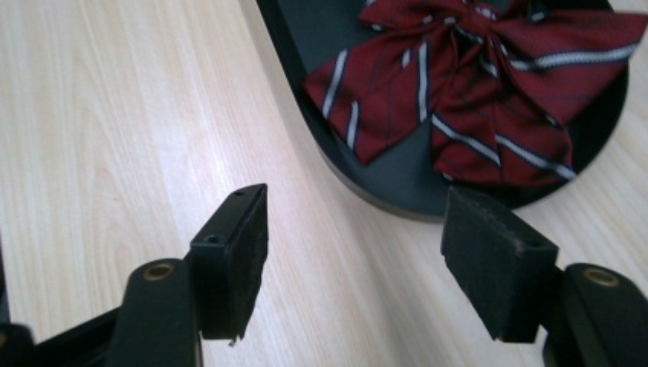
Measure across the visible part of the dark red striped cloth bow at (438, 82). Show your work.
Physical size ≈ 13.1 cm
Edges: (320, 67), (587, 103)
Apparent size = sqrt((587 - 320)^2 + (103 - 67)^2) = 269 px
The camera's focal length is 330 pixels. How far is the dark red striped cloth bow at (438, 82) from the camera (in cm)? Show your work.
Distance from the camera = focal length * physical size / apparent size = 330 * 13.1 / 269 = 16.1 cm
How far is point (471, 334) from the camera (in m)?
0.162
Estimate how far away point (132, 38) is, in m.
0.224
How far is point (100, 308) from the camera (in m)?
0.184
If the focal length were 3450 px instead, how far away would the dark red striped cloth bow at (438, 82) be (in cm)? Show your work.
Distance from the camera = focal length * physical size / apparent size = 3450 * 13.1 / 269 = 168.0 cm
